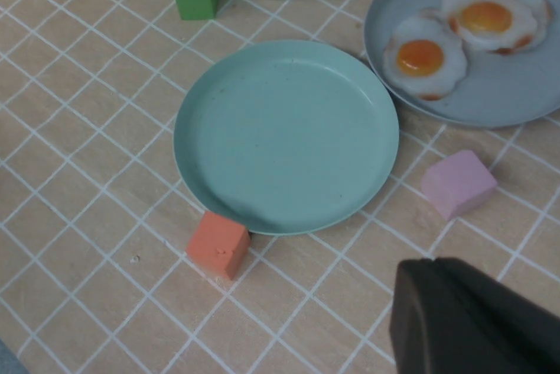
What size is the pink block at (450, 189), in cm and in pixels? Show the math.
Real size ~ 4.5 cm
Edge pixels: (432, 204), (482, 165)
Apparent size = sqrt((482 - 432)**2 + (204 - 165)**2) = 63 px
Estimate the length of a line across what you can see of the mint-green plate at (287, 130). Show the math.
Real size ~ 18.7 cm
Edge pixels: (191, 89), (382, 183)
Apparent size = sqrt((382 - 191)**2 + (183 - 89)**2) = 213 px
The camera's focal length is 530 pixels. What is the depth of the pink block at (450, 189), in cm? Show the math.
Depth = focal length * real size / apparent size = 530 * 4.5 / 63 = 37.9 cm
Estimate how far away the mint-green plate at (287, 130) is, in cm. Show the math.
Depth = focal length * real size / apparent size = 530 * 18.7 / 213 = 46.5 cm
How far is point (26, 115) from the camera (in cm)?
52.0
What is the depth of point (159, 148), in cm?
48.1
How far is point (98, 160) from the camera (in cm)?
48.5
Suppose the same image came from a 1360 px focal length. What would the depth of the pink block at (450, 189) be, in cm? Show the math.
Depth = focal length * real size / apparent size = 1360 * 4.5 / 63 = 97.1 cm
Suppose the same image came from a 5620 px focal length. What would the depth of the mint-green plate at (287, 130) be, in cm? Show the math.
Depth = focal length * real size / apparent size = 5620 * 18.7 / 213 = 493.4 cm
